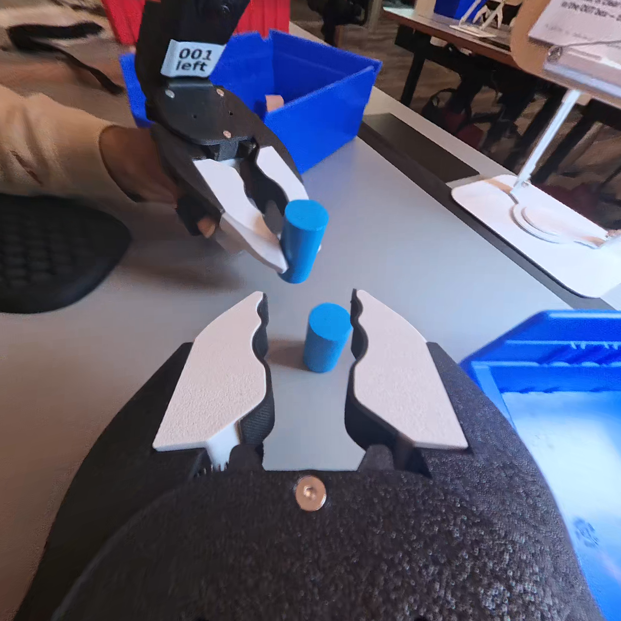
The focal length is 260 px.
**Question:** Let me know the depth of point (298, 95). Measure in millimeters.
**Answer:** About 480 mm.

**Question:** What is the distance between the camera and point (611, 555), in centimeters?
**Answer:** About 16.6 cm.

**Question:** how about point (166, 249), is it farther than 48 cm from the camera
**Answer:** Nope.

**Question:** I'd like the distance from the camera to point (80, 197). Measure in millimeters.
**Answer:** About 308 mm.

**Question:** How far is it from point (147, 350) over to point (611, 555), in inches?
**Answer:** About 13.8 in.

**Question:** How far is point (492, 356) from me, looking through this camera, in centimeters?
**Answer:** About 17.0 cm.

